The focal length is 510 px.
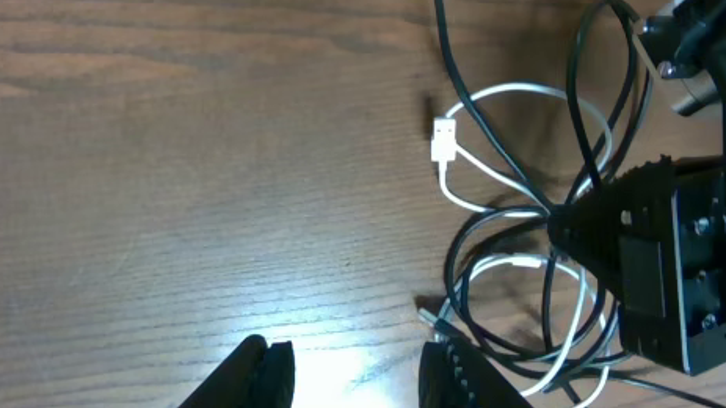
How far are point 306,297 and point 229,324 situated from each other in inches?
1.85

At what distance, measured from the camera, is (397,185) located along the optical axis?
0.313 meters

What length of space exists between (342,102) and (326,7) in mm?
56

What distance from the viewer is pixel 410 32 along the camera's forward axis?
1.000ft

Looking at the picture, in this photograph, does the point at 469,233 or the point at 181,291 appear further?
the point at 469,233

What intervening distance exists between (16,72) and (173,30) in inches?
3.32

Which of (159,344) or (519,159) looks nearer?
(159,344)

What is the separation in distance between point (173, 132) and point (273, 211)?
0.071 m

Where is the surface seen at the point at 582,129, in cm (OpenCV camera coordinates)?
(13.5, -4.6, 31.4)

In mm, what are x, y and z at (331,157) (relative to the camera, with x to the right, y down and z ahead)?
(-19, -28, 303)

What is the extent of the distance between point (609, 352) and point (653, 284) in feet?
0.653

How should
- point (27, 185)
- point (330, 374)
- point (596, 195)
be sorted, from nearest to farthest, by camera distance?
point (596, 195)
point (27, 185)
point (330, 374)

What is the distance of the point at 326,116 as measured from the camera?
300 mm

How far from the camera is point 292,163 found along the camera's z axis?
0.979 ft

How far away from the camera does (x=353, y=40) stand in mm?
298

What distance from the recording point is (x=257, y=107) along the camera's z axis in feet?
0.955

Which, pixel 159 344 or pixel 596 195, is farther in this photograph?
pixel 159 344

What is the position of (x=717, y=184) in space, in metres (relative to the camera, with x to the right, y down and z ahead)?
(0.121, -0.007, 0.174)

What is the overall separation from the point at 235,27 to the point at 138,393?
0.216m

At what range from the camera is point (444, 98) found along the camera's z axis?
0.313m

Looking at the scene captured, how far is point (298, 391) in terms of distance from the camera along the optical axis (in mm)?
312

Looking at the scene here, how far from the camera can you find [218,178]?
0.290 meters

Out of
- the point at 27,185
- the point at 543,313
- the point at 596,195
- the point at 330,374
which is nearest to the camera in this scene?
the point at 596,195
